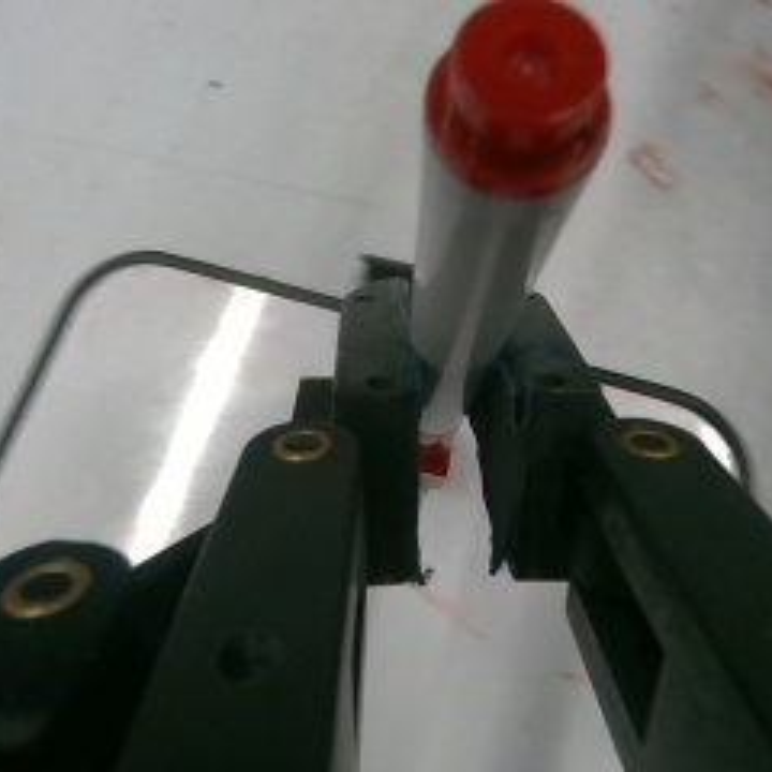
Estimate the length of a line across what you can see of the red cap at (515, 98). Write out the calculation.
Actual span ≈ 1.3 cm
Edges: (426, 98), (606, 98)
Span in the image = 606 - 426 = 180 px
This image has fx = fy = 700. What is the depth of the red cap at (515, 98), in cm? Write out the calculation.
Distance = focal length · actual span / span in the image = 700 · 1.3 / 180 = 5.1 cm
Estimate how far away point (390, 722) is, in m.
0.14
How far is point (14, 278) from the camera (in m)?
0.17
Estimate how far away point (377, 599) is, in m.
0.14
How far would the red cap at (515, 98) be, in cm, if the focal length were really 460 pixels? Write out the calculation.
Distance = focal length · actual span / span in the image = 460 · 1.3 / 180 = 3.3 cm
